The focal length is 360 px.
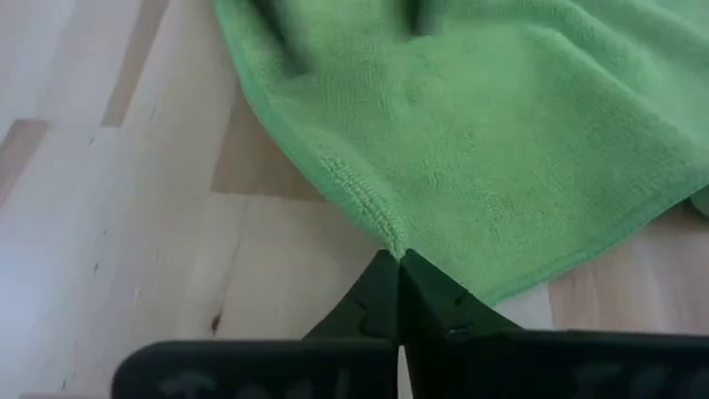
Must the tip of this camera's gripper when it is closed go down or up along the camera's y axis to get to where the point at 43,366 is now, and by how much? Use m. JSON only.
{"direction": "down", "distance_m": 0.033}

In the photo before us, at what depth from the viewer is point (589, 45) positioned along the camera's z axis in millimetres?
160

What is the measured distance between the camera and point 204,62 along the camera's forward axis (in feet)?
0.530

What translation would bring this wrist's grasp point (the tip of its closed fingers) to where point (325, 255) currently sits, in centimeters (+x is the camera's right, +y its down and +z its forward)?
(-2.2, 0.1, 2.2)

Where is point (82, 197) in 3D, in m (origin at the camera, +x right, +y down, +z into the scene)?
(-0.103, -0.001, 0.134)

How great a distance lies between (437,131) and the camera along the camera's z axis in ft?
0.481

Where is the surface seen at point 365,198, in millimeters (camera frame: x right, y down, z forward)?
(3, -1, 127)

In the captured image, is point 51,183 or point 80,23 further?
point 80,23

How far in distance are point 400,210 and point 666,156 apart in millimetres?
104

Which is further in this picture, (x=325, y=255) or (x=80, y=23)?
(x=80, y=23)

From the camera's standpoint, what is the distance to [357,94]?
148mm

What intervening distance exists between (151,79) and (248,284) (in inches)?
4.04

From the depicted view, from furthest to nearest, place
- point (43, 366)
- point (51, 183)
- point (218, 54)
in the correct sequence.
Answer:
1. point (218, 54)
2. point (51, 183)
3. point (43, 366)

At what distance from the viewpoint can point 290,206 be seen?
0.138m

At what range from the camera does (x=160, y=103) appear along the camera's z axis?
0.498 feet

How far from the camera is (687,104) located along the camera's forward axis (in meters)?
0.156

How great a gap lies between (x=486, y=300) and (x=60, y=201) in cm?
16.1

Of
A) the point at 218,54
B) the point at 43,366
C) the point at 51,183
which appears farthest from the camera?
the point at 218,54

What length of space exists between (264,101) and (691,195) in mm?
183

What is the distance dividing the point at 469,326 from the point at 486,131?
10.7 cm

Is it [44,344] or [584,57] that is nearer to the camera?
[44,344]

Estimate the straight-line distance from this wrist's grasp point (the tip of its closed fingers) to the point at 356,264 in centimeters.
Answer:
2.5

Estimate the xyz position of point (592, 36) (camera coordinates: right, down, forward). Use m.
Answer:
(0.107, -0.075, 0.161)

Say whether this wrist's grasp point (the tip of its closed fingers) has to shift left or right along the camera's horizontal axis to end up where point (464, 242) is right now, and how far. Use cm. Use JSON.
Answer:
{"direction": "right", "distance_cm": 3.0}

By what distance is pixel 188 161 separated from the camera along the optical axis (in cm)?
14.2

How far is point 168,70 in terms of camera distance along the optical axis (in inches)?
6.25

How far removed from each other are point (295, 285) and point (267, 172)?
4.6 centimetres
